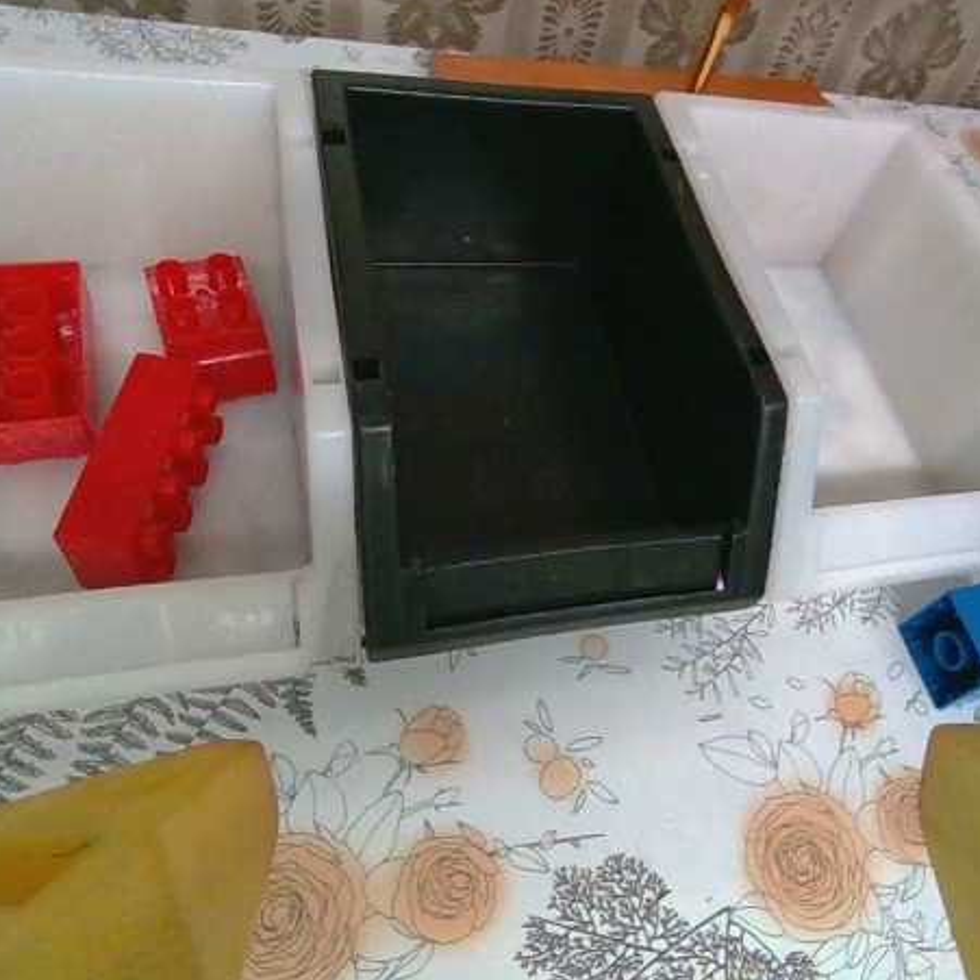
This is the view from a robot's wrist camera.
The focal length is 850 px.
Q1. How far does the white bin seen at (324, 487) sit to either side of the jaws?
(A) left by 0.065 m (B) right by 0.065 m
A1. (A) left by 0.065 m

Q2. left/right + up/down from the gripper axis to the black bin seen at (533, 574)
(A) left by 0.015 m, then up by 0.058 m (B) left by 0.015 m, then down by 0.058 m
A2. (B) left by 0.015 m, then down by 0.058 m

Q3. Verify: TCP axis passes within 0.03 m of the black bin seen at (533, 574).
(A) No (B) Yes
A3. (A) No

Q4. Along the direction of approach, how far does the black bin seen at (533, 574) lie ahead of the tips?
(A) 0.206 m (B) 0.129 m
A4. (B) 0.129 m

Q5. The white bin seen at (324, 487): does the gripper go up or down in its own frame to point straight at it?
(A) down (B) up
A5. (A) down

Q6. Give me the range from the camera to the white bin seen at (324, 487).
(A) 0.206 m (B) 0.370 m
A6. (A) 0.206 m

